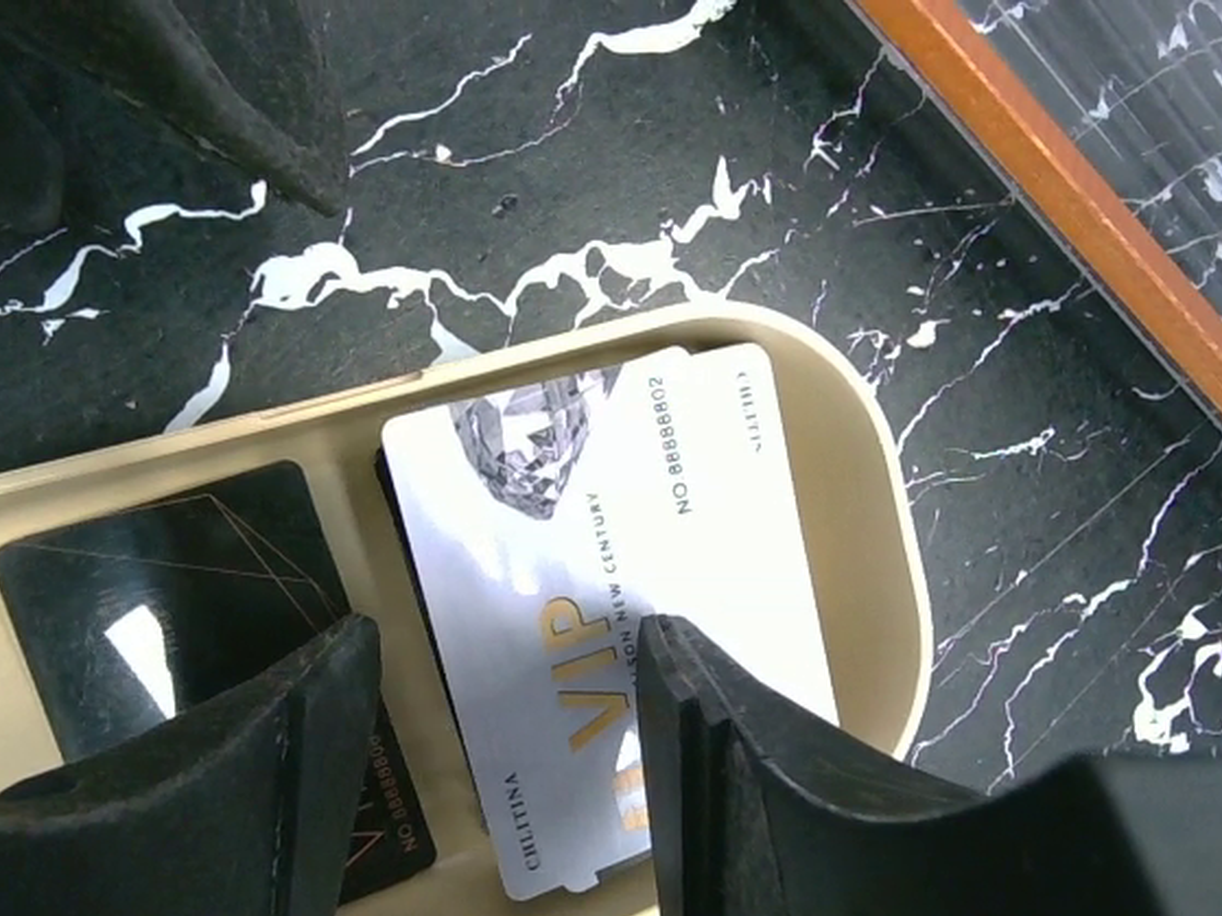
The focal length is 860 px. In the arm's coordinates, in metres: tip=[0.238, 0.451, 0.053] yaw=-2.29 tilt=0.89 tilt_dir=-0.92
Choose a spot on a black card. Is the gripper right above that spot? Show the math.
Black card: pixel (149, 606)
Going straight down, the gripper lands at: (505, 629)
Error right in the picture: about -0.061 m
Error up in the picture: about 0.003 m
Picture right, in the arm's axes = (cos(yaw), sin(yaw)) = (cos(-2.29), sin(-2.29)) = (-0.659, -0.752)
Picture up, in the arm's axes = (-sin(yaw), cos(yaw)) = (0.752, -0.659)
Move = error right * picture right + error up * picture up = -0.061 * (-0.659, -0.752) + 0.003 * (0.752, -0.659) = (0.042, 0.044) m
Goal = tip + move = (0.238, 0.451) + (0.042, 0.044) = (0.280, 0.495) m
Length of the move = sqrt(0.042^2 + 0.044^2) = 0.061 m
Lined up (within 0.02 m)? 0.061 >= 0.02, so no
